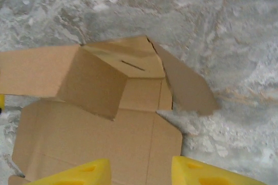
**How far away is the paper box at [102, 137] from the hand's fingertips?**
about 25.1 centimeters

